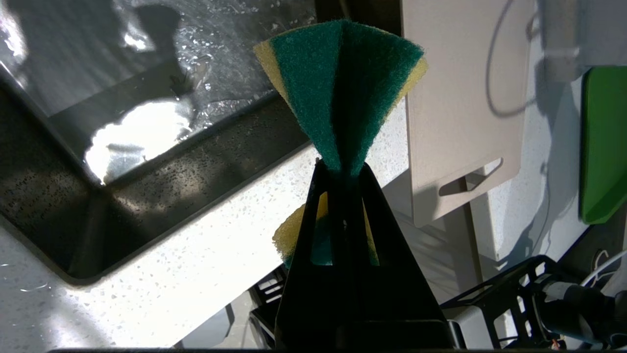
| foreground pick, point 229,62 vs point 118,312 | point 118,312 |
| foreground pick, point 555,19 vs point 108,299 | point 108,299 |
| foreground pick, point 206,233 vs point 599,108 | point 206,233 |
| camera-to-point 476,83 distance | 0.440 meters |
